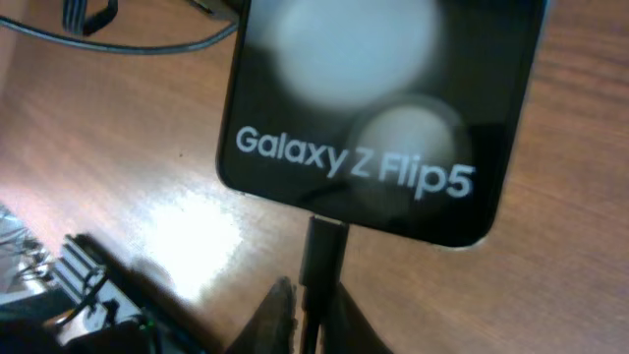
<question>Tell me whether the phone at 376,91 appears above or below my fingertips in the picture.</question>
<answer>above</answer>
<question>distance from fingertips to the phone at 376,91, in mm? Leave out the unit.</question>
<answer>61</answer>
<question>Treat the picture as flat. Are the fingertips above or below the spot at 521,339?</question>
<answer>above</answer>
